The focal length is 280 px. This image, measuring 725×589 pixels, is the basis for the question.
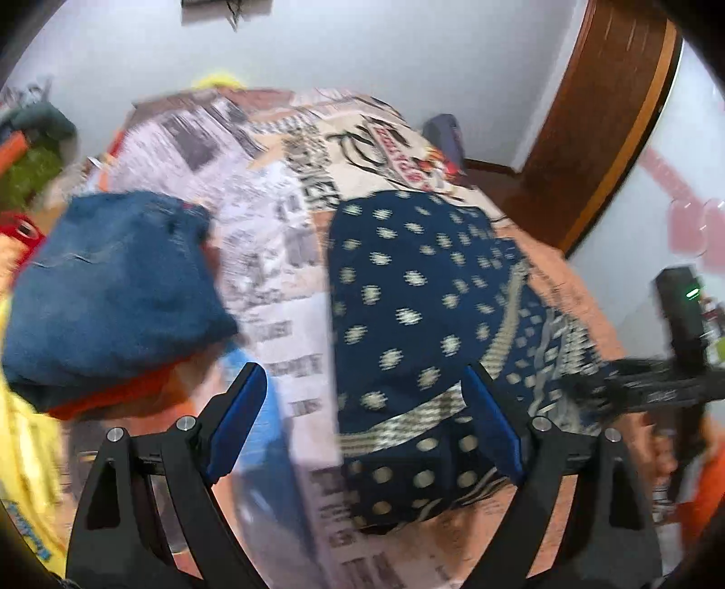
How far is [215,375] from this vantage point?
20.1cm

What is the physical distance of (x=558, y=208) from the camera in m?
1.553

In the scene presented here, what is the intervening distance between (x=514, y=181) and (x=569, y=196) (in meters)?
0.541

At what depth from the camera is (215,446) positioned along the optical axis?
2.43 inches

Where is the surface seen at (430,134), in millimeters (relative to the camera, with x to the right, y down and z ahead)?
(377, -885, 1348)

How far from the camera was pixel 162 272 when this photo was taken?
16.6 centimetres

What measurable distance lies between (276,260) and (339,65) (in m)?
1.317

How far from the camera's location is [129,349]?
0.135 meters

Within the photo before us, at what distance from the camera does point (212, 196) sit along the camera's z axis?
345 mm

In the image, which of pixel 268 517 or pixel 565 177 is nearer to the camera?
pixel 268 517

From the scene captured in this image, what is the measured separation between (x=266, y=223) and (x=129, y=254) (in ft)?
0.561

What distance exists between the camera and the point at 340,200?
31.2 centimetres

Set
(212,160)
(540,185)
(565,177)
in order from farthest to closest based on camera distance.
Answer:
(540,185) → (565,177) → (212,160)

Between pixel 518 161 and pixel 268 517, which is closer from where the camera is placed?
pixel 268 517

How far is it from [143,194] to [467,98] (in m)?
1.774

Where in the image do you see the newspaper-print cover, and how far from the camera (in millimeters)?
[290, 253], 270 millimeters

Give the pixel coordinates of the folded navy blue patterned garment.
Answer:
(408,308)

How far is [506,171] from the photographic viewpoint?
1879 mm

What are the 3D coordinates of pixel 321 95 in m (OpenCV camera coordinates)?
(-0.102, -0.484, 0.556)
